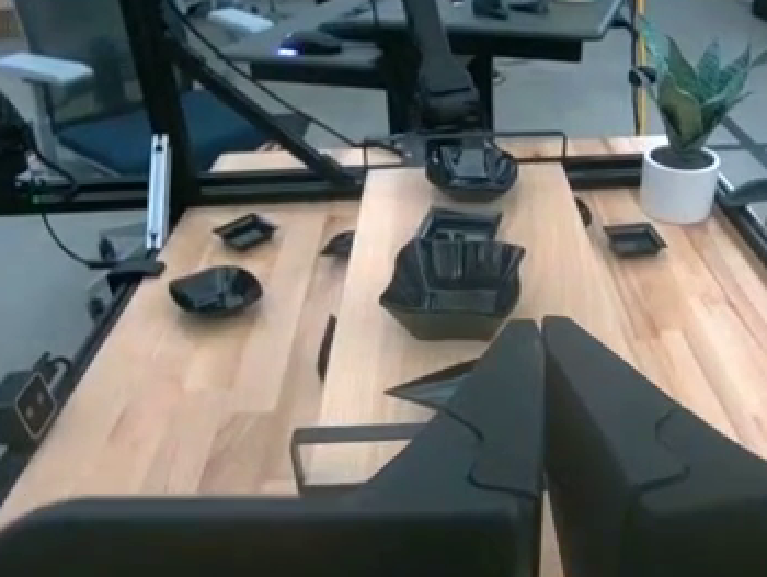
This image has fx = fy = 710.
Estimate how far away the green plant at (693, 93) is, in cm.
87.5
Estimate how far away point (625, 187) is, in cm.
100.2
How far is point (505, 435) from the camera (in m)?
0.068
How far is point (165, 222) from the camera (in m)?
0.894
